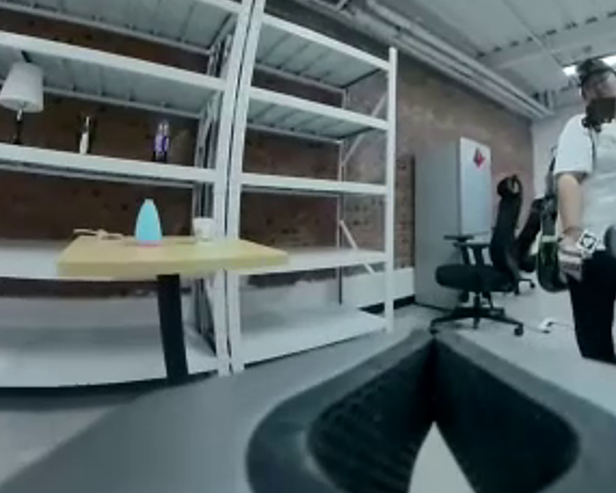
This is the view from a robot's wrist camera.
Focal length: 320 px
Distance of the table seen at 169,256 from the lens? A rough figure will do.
0.9 meters
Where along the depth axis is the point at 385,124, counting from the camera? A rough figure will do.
1.9 meters
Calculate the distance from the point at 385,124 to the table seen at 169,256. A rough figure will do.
1.5 meters
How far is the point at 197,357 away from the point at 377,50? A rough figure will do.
2.8 meters
